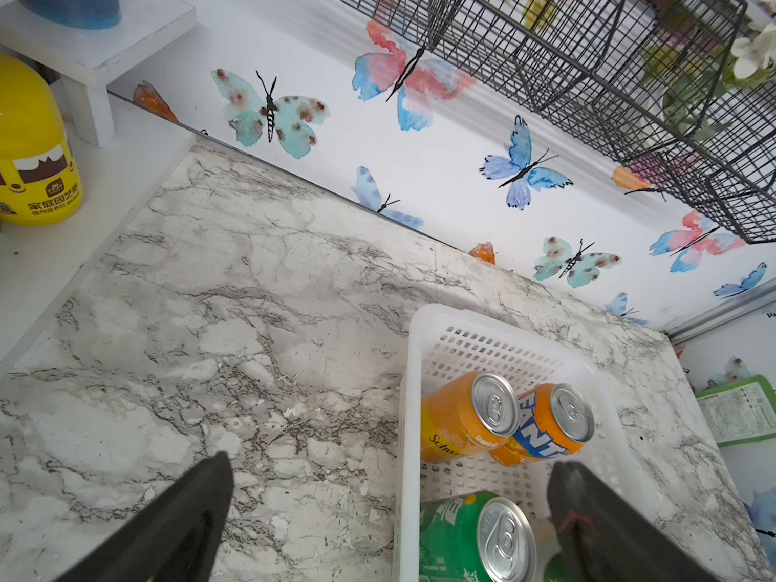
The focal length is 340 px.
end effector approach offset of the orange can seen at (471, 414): 150 mm.
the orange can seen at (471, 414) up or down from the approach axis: Down.
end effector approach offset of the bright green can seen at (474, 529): 80 mm.
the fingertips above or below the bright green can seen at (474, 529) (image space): Above.
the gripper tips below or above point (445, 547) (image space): Above.
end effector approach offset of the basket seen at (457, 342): 250 mm.
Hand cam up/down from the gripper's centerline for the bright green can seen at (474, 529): Down.
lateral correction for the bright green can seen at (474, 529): Right.
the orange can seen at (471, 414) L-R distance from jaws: Right: 70 mm.
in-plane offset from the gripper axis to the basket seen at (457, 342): Right: 76 mm, down: 141 mm.
